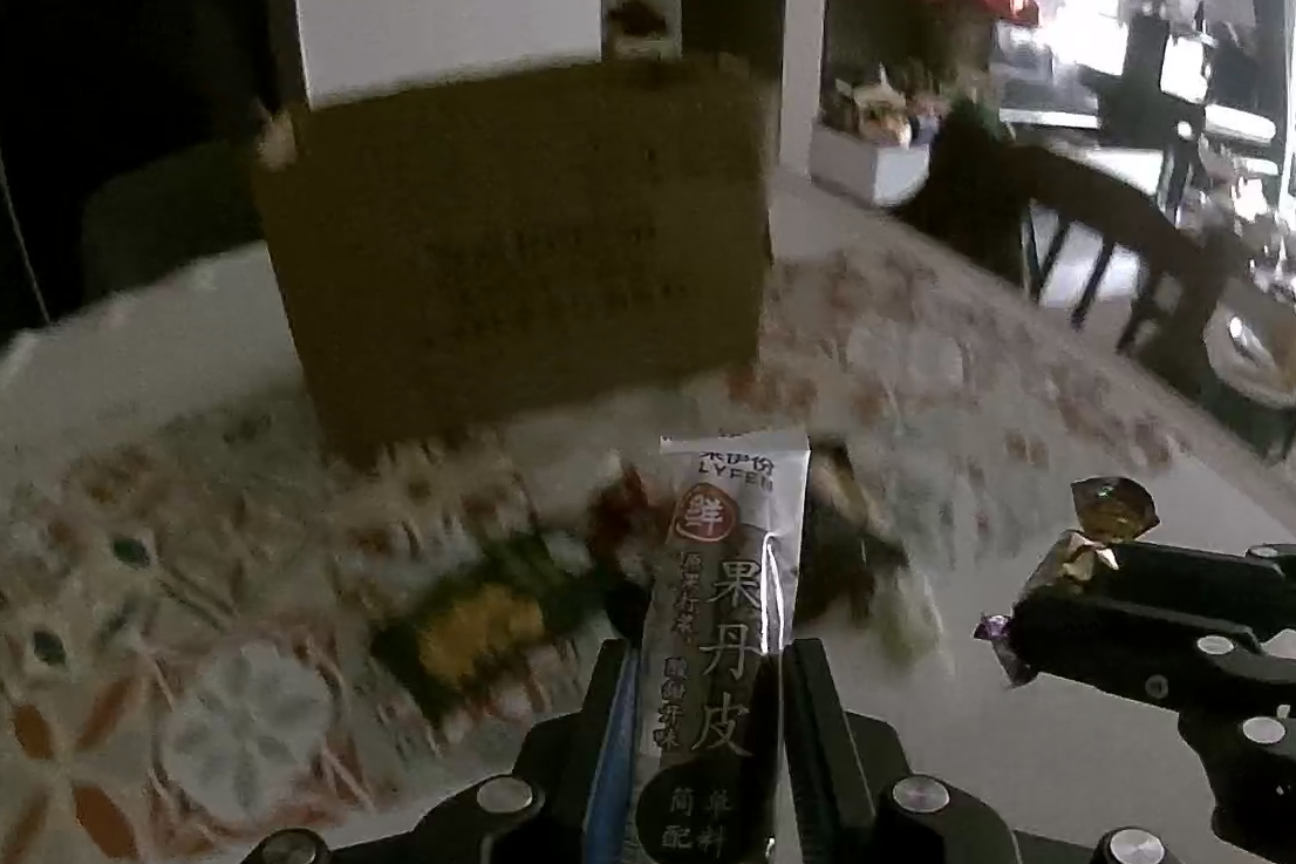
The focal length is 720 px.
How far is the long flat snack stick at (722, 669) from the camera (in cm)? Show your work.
True span ≈ 2.2 cm
Endpoints: (643, 663), (778, 674)
Span in pixels = √((778 − 643)² + (674 − 663)²) = 135 px
Depth = focal length × true span / span in pixels = 720 × 2.2 / 135 = 11.7 cm
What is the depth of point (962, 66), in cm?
231.8
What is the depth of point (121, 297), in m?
0.50
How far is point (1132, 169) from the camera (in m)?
2.78
